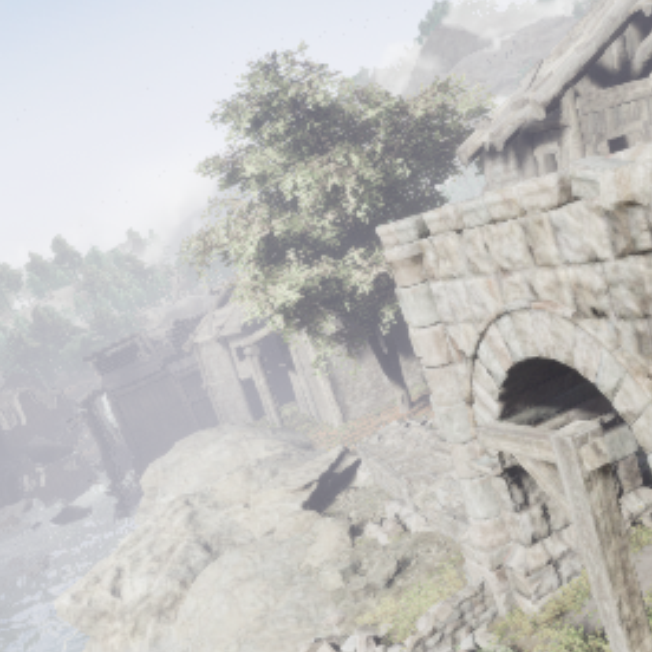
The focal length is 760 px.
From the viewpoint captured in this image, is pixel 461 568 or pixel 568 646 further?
pixel 461 568

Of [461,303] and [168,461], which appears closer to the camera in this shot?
[461,303]

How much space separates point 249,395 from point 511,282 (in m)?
42.3

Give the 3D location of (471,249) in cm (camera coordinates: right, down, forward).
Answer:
(193, -96, 1002)

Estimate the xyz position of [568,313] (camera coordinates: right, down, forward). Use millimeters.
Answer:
(2692, -146, 8239)

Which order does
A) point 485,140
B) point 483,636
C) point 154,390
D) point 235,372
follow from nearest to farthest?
point 483,636
point 485,140
point 235,372
point 154,390

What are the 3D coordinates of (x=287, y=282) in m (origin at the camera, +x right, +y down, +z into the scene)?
(-1.01, -1.16, 24.48)

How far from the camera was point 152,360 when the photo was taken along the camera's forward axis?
220 ft

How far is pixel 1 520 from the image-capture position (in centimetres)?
5607

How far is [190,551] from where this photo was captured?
75.6ft

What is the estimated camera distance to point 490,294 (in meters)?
9.91

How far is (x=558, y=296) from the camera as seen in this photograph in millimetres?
8481

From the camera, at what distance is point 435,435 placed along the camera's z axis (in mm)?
23431

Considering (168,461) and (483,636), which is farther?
(168,461)

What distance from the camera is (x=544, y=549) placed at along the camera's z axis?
11.3m

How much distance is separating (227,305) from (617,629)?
47910 mm

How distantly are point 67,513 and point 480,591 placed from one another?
50.6 metres

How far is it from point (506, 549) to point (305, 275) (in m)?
15.6

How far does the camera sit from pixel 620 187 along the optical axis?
7017 millimetres

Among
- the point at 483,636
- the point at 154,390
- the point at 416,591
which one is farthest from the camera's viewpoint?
the point at 154,390

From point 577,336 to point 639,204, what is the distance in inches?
74.6

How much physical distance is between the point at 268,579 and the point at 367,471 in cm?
629

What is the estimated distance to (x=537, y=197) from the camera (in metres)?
8.29
